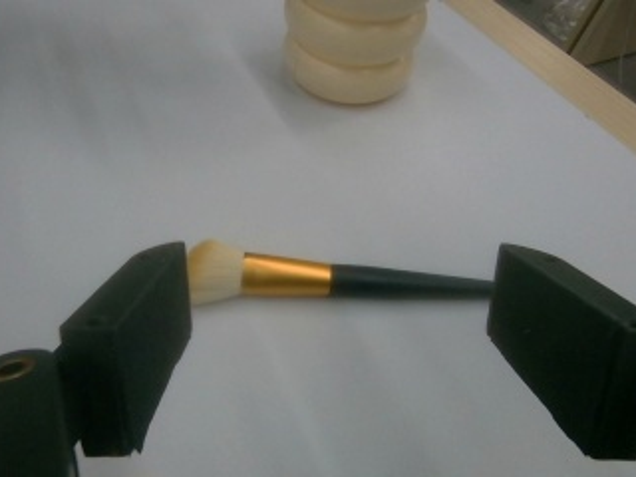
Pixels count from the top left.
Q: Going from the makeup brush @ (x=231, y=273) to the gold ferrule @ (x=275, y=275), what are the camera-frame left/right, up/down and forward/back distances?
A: Right: 0.9 inches; down: 0.1 inches; forward: 0.2 inches
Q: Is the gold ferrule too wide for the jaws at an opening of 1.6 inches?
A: No
